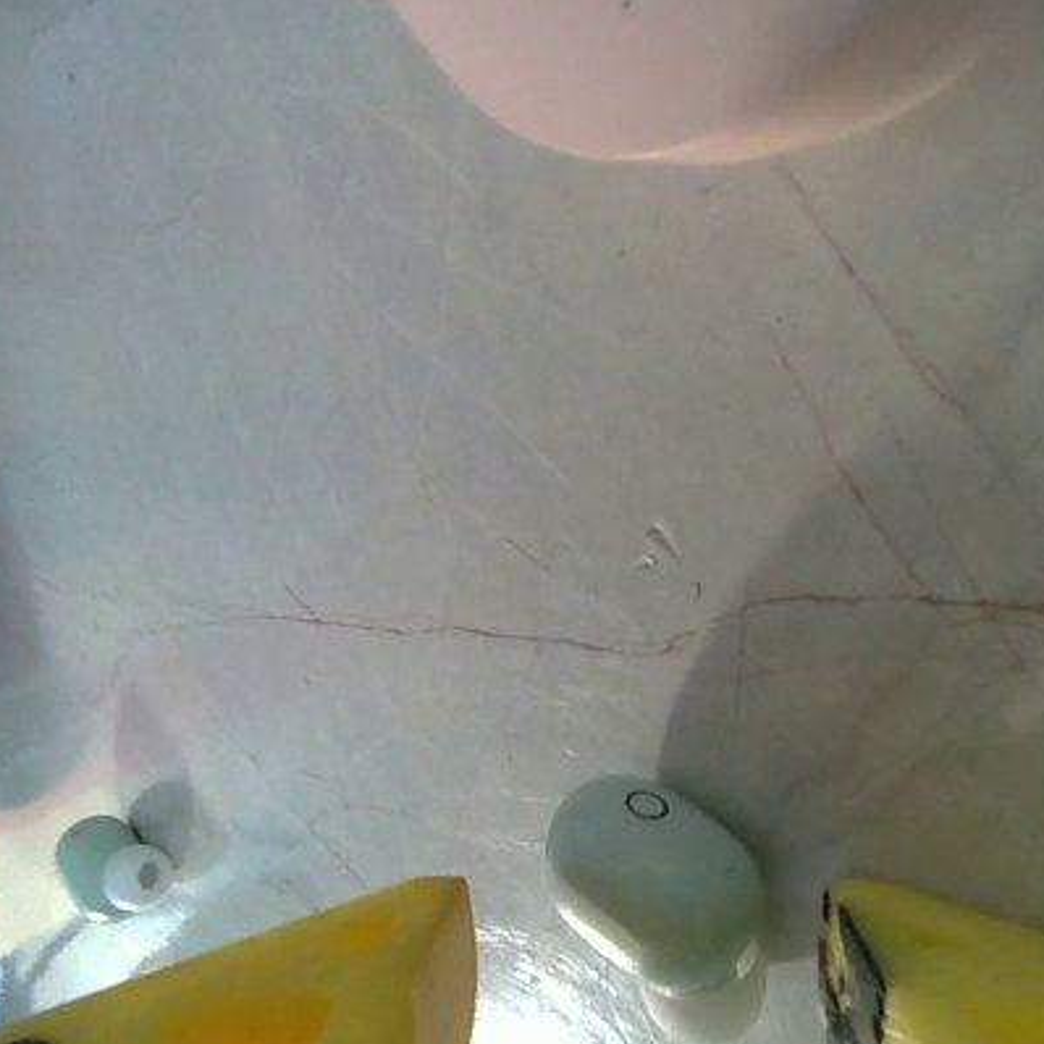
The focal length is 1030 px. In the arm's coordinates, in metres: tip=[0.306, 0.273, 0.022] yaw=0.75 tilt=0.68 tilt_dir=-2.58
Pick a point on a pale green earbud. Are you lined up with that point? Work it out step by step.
Pale green earbud: at (649, 869)
Spot straight below the gripper: (646, 932)
Offset right in the picture ≈ 0.000 m
Offset up in the picture ≈ 0.006 m
Picture right, in the arm's axes = (cos(yaw), sin(yaw)) = (cos(0.75), sin(0.75)) = (0.732, 0.682)
Picture up, in the arm's axes = (-sin(yaw), cos(yaw)) = (-0.682, 0.732)
Move = offset right × picture right + offset up × picture up = 0.000 × (0.732, 0.682) + 0.006 × (-0.682, 0.732) = (-0.004, 0.004) m
Goal = tip + move = (0.306, 0.273) + (-0.004, 0.004) = (0.302, 0.277) m
Distance to move = √((-0.004)² + 0.004²) = 0.006 m
Lined up (within 0.02 m)? 0.006 < 0.02, so yes
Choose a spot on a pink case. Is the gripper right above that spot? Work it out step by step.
Pink case: at (670, 17)
Spot straight below the gripper: (646, 932)
Offset right in the picture ≈ 0.014 m
Offset up in the picture ≈ 0.071 m
Picture right, in the arm's axes = (cos(yaw), sin(yaw)) = (cos(0.75), sin(0.75)) = (0.732, 0.682)
Picture up, in the arm's axes = (-sin(yaw), cos(yaw)) = (-0.682, 0.732)
Move = offset right × picture right + offset up × picture up = 0.014 × (0.732, 0.682) + 0.071 × (-0.682, 0.732) = (-0.038, 0.062) m
Goal = tip + move = (0.306, 0.273) + (-0.038, 0.062) = (0.268, 0.335) m
Distance to move = √((-0.038)² + 0.062²) = 0.073 m
Lined up (within 0.02 m)? 0.073 ≥ 0.02, so no
